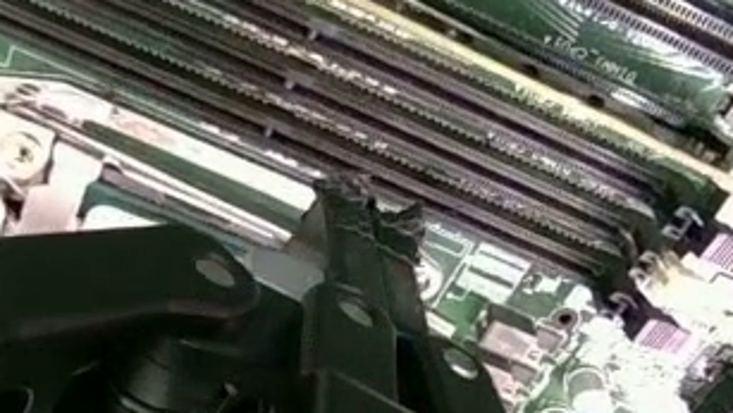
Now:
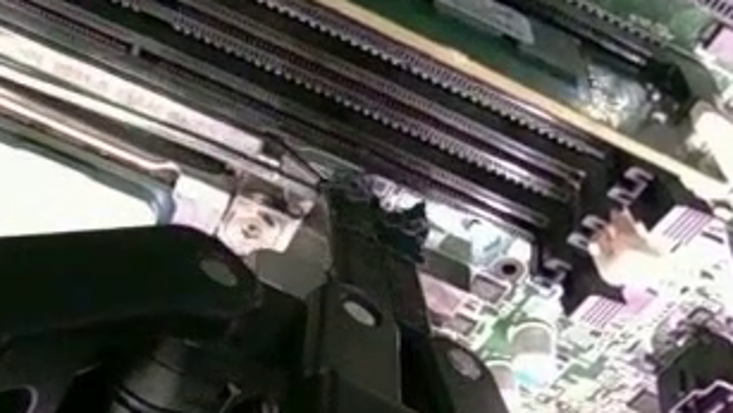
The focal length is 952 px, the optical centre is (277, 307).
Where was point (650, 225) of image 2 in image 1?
[698, 253]
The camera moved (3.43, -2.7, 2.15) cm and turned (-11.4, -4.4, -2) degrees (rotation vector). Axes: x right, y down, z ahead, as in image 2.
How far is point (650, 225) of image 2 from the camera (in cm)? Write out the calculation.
In image 1: (698, 253)
Lens distortion: small
Corrected for the turn = (698, 253) rotated by (11.4, 4.4, 2) degrees = (809, 70)
Parallax in x = 809 − 650 = 159 px
Pixels from centre = 809 − 277 = 532 px
Depth = (focal length × move right − pixels from centre × move ahead) ÷ parallax = (952 × 3.43 − 532 × 2.15) ÷ 159 = (3265.36 − 1143.8) ÷ 159 = 2121.56 ÷ 159 = 13.3 cm
